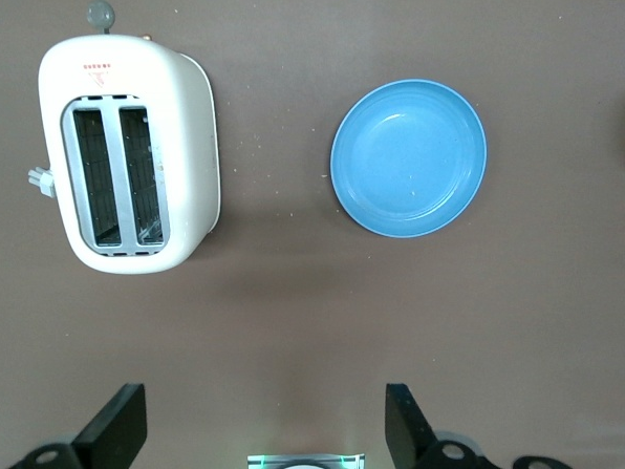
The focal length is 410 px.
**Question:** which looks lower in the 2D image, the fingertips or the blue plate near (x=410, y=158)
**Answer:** the fingertips

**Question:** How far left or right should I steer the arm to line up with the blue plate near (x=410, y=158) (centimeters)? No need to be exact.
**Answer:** right 16 centimeters

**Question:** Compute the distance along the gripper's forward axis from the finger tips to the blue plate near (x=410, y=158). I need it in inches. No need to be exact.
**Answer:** 15 inches

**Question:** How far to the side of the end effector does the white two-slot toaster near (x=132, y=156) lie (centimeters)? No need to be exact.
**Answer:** left 14 centimeters

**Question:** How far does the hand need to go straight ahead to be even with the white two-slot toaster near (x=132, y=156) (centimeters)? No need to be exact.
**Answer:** 23 centimeters

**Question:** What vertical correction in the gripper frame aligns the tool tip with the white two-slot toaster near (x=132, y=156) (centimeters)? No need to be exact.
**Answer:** up 12 centimeters

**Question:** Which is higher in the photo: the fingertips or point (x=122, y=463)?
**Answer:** the fingertips

